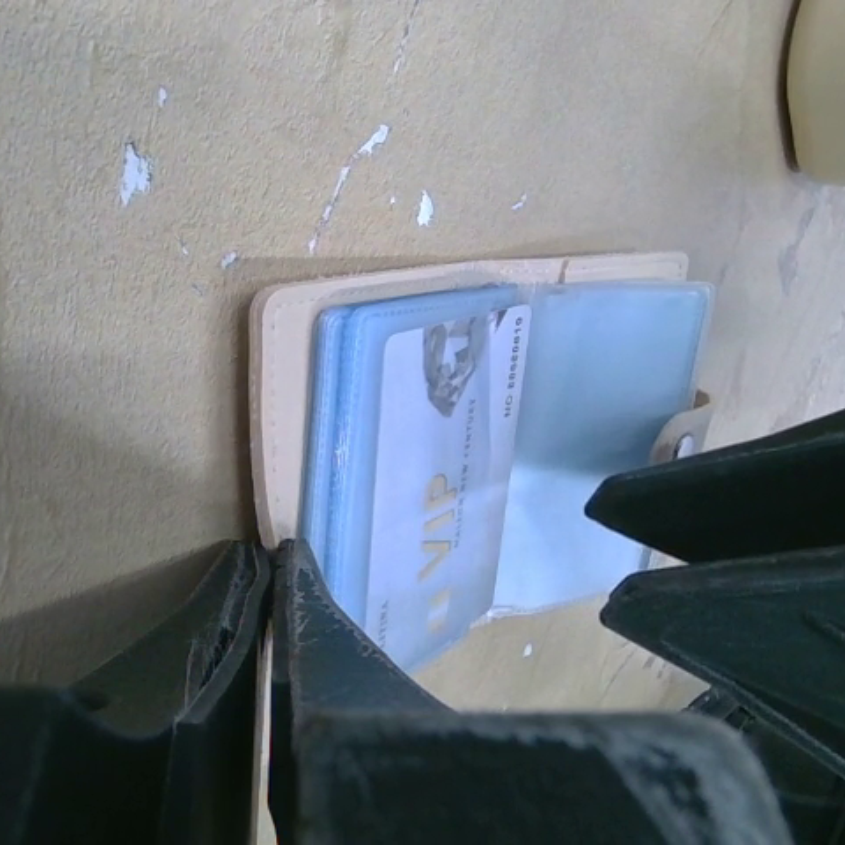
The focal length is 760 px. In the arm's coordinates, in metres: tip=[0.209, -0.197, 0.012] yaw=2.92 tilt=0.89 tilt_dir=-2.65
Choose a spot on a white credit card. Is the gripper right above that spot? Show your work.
White credit card: at (453, 361)
Where the gripper would land: (251, 546)
Error right in the picture ≈ 0.046 m
Error up in the picture ≈ 0.034 m
Picture right, in the arm's axes = (cos(yaw), sin(yaw)) = (cos(2.92), sin(2.92)) = (-0.976, 0.220)
Picture up, in the arm's axes = (-sin(yaw), cos(yaw)) = (-0.220, -0.976)
Move = error right × picture right + error up × picture up = 0.046 × (-0.976, 0.220) + 0.034 × (-0.220, -0.976) = (-0.052, -0.023) m
Goal = tip + move = (0.209, -0.197) + (-0.052, -0.023) = (0.157, -0.220) m
Distance to move = √((-0.052)² + (-0.023)²) = 0.057 m
Lined up (within 0.02 m)? 0.057 ≥ 0.02, so no
